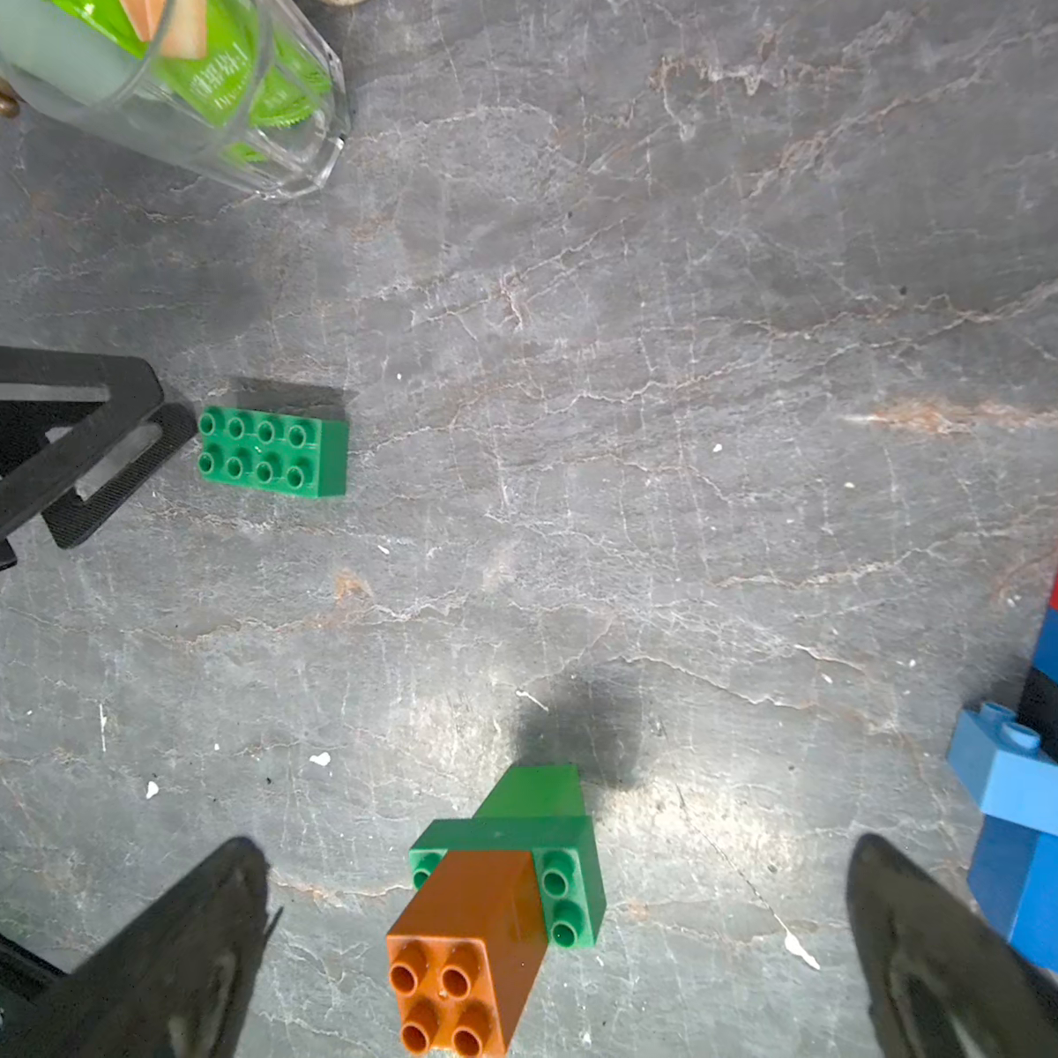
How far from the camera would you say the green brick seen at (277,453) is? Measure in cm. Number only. 25.9
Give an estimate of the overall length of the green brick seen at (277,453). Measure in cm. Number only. 6.7
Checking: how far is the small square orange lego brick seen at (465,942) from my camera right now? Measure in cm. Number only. 15.9
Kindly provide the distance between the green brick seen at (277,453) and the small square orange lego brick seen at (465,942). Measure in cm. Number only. 19.3
